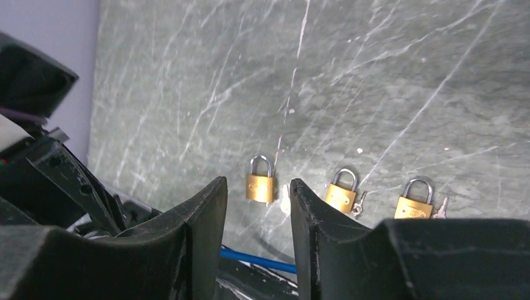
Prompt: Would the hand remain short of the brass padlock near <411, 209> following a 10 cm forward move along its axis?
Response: no

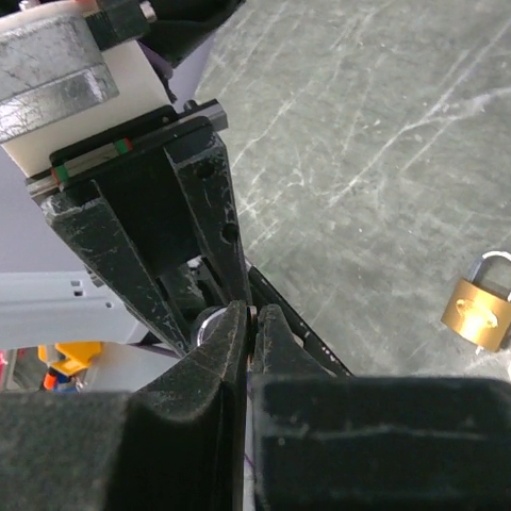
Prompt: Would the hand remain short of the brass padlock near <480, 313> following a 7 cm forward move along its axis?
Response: yes

